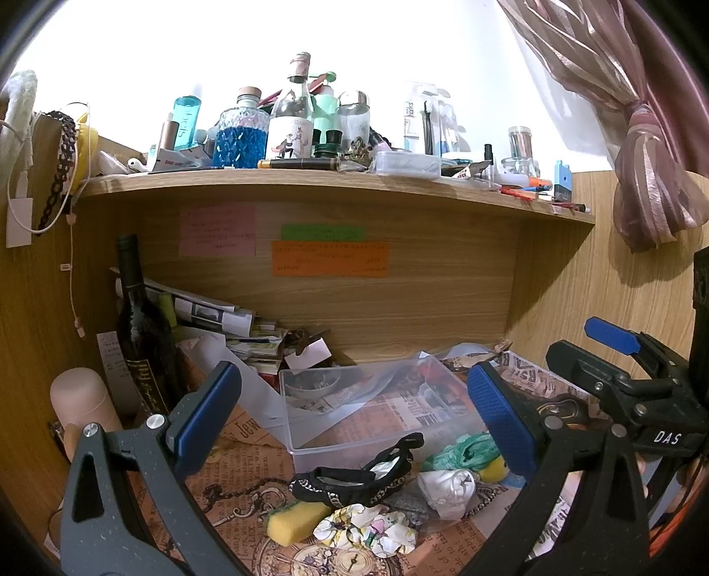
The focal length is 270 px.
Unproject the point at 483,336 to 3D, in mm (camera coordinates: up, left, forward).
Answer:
(-116, -303, 583)

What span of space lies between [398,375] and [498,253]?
347 millimetres

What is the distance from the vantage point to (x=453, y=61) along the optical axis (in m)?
0.446

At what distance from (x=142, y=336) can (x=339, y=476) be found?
0.247m

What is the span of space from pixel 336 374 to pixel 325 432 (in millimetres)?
93

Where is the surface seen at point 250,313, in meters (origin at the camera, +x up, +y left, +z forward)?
(-0.038, 0.148, 0.367)

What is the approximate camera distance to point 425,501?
20.5cm

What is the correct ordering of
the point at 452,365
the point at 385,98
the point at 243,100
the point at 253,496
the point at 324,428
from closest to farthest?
the point at 253,496 → the point at 243,100 → the point at 324,428 → the point at 385,98 → the point at 452,365

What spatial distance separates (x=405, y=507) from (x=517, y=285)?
52.9cm

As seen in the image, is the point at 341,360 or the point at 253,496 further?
the point at 341,360

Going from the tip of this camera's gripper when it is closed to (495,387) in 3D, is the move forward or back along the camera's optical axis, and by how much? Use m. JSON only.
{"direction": "back", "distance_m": 0.046}

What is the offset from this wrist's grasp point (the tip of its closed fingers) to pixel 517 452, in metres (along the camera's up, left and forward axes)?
(-0.017, -0.051, -0.069)

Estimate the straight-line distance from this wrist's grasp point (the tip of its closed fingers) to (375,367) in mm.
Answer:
305

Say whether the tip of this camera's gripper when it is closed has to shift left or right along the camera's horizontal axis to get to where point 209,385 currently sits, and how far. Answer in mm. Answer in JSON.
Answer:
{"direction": "left", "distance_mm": 51}

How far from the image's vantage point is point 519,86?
0.467m

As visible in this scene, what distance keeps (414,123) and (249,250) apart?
364mm

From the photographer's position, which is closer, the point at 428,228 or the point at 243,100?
the point at 243,100

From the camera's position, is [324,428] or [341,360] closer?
[324,428]

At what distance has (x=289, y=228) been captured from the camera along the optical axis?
1.481 feet

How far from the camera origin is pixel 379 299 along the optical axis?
514mm

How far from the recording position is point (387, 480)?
19.3 centimetres

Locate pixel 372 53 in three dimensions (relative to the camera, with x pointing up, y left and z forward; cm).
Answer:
(48.8, -3.8, 41.6)

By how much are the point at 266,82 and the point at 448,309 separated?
592mm

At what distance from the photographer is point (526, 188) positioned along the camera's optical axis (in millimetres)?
319

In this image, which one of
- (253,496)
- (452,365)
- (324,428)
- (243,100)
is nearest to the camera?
(253,496)

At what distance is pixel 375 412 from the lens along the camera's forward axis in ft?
1.326

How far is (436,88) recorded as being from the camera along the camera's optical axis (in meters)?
0.395
